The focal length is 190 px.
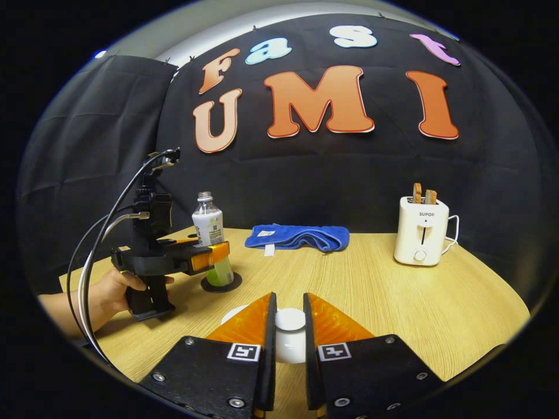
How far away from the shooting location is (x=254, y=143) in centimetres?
66.9

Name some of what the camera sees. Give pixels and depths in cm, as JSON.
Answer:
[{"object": "white knobbed teacup lid", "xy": [290, 326], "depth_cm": 9.8}]

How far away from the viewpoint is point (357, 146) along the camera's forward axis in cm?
51.9

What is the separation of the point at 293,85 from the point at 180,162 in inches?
27.11

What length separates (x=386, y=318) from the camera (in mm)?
203

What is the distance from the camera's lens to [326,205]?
61.9 cm

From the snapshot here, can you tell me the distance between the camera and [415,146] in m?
0.426

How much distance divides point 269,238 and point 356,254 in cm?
28.8

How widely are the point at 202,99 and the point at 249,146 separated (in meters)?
0.464

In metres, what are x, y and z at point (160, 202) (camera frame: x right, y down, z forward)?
(-0.169, -0.013, 0.224)

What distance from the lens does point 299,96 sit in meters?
0.551

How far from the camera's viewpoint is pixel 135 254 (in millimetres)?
185

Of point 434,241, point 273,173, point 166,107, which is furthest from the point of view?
point 166,107

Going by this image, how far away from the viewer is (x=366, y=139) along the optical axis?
498 mm

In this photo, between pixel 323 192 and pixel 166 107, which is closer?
pixel 323 192

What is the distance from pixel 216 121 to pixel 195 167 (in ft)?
0.874

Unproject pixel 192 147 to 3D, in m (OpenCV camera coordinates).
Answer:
(-0.432, -0.349, 0.798)

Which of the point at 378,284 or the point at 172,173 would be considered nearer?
the point at 378,284
